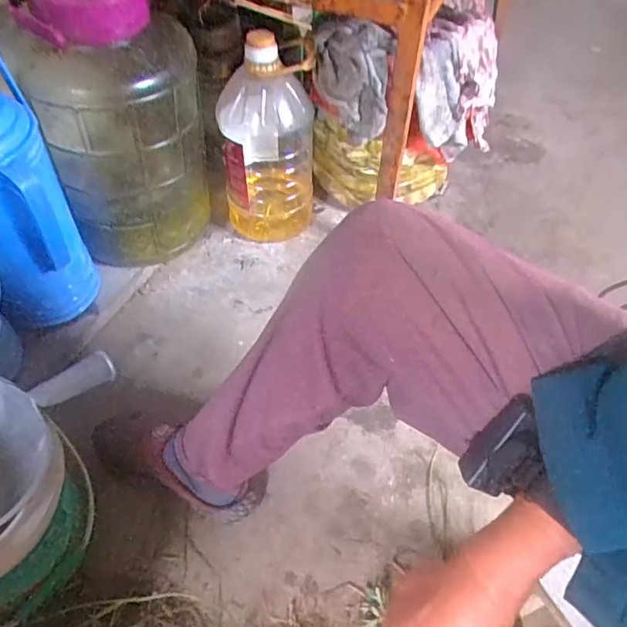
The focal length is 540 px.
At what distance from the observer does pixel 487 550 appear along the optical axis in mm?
346

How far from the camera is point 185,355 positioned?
87.1cm

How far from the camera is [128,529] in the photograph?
2.288 ft

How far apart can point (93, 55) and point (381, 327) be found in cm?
58.0

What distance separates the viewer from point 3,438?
571 millimetres

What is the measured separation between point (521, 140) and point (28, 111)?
1033 millimetres

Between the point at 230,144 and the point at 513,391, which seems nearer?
the point at 513,391

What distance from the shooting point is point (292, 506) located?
716 millimetres

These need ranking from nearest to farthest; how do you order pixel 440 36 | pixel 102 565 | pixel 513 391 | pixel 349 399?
pixel 513 391 → pixel 349 399 → pixel 102 565 → pixel 440 36

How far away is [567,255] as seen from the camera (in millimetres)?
1081

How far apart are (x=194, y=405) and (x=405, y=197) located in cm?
56.8

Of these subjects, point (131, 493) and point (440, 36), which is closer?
point (131, 493)

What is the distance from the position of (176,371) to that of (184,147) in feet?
1.218

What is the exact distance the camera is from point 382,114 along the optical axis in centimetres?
88.8

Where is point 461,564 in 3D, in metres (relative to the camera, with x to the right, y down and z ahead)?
(0.099, 0.168, 0.359)

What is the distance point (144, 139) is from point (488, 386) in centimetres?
64.3

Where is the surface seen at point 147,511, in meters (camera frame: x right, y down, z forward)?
(-0.222, 0.265, 0.715)

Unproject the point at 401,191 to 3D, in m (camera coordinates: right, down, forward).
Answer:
(0.172, -0.237, 1.042)

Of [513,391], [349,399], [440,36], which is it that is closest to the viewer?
[513,391]

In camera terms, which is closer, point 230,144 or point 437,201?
point 230,144

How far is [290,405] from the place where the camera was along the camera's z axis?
55.2cm

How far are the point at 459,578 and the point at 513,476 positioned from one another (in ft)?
0.250

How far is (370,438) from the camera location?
780 millimetres
